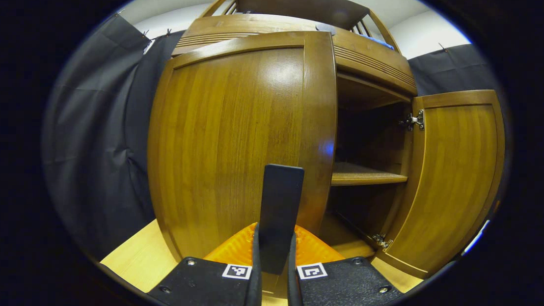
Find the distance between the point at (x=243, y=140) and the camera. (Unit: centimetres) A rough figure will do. About 18 cm
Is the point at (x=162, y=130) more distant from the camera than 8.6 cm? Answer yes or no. Yes
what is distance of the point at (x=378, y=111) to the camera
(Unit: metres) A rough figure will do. About 0.39 m
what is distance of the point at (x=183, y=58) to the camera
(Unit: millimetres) About 182 mm
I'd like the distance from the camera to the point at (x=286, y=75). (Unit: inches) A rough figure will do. About 6 in
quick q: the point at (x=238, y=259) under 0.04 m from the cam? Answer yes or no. No
